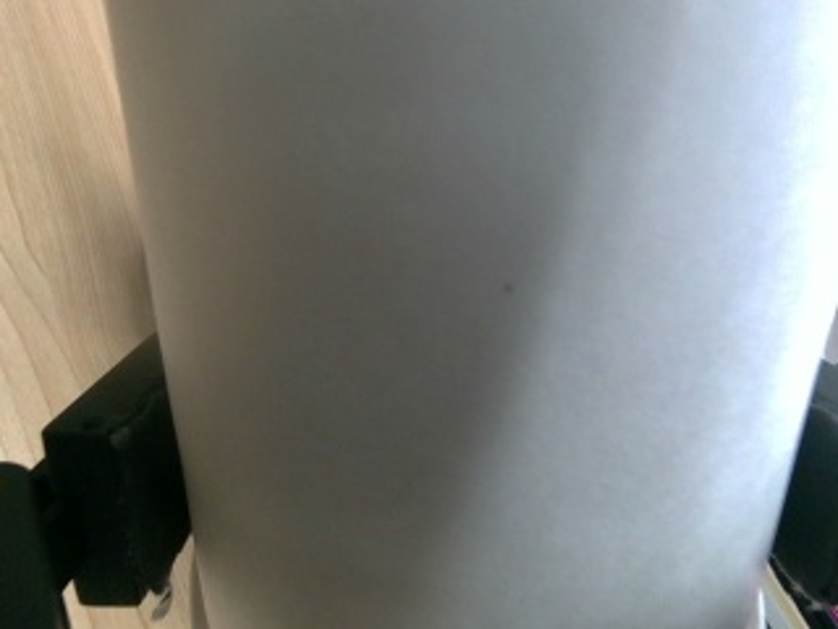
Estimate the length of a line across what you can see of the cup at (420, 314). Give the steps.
Physical size ≈ 6.8 cm
Opposite edges: (158, 314), (831, 314)
Size in pixels = 831 − 158 = 673 px
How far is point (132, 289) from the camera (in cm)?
23.2
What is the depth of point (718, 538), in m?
0.059
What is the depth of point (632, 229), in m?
0.045
